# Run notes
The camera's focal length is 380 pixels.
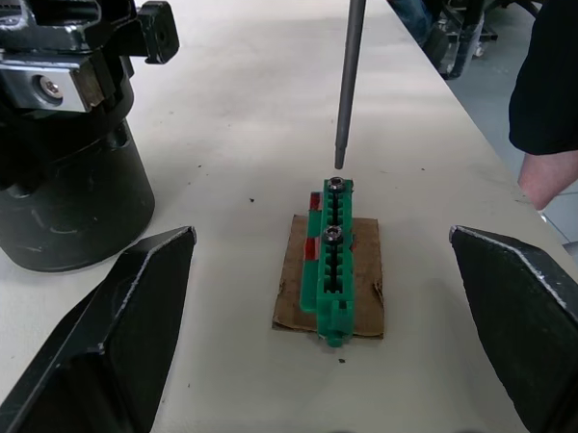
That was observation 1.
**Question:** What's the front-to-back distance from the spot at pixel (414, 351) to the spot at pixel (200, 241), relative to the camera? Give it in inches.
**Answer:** 1.1 inches.

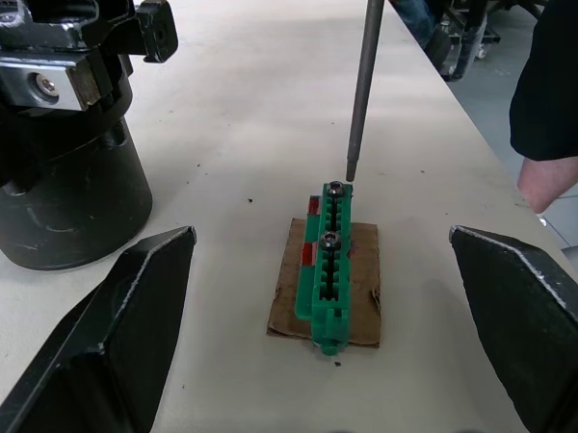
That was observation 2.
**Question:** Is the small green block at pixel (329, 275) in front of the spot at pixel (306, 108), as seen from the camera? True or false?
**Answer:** True.

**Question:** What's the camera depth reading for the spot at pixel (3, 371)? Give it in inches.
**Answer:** 3.5 inches.

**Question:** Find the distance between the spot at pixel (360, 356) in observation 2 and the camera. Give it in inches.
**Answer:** 3.5 inches.

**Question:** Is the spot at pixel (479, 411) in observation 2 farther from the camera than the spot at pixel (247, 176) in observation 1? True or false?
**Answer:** False.

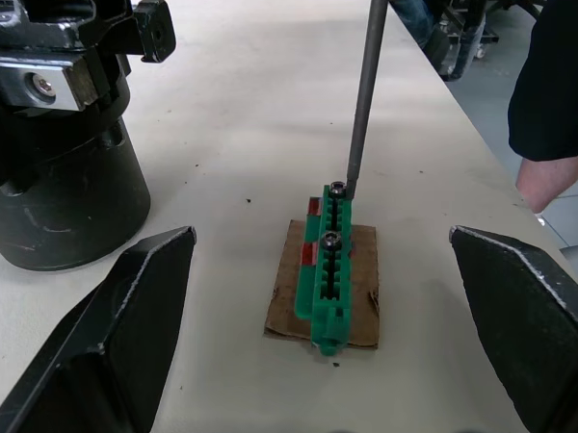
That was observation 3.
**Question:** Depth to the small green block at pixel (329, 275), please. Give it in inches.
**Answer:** 3.6 inches.

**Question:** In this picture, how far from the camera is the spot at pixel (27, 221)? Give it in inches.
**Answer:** 3.8 inches.

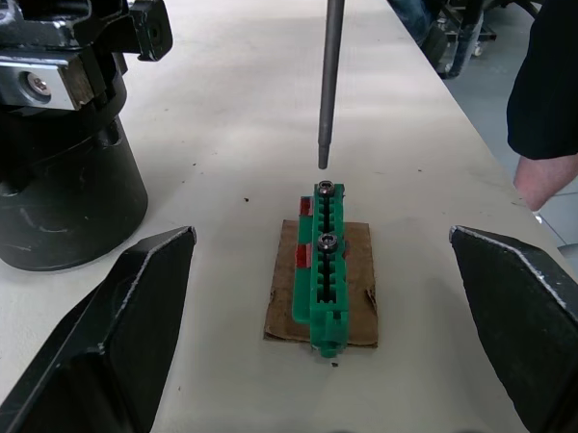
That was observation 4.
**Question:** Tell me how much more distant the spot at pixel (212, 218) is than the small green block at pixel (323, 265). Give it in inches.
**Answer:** 1.2 inches.

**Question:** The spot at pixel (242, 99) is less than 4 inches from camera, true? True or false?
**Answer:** False.

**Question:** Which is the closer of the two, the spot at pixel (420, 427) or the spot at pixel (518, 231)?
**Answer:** The spot at pixel (420, 427).

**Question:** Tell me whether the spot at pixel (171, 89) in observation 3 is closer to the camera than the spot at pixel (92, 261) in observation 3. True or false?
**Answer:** False.

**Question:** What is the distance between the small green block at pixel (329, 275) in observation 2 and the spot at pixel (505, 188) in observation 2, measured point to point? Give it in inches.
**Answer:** 3.1 inches.

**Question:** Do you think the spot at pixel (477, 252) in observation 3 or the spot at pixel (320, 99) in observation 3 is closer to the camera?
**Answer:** The spot at pixel (477, 252) in observation 3.

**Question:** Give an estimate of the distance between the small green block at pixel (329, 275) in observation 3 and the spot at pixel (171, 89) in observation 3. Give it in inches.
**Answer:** 5.6 inches.

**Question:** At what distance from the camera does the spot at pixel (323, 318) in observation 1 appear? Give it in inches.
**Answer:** 3.4 inches.

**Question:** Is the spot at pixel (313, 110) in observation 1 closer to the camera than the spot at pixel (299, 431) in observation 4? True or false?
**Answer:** False.

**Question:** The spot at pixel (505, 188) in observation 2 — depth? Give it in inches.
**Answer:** 5.2 inches.

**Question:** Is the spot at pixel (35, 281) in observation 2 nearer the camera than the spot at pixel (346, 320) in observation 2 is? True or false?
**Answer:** False.

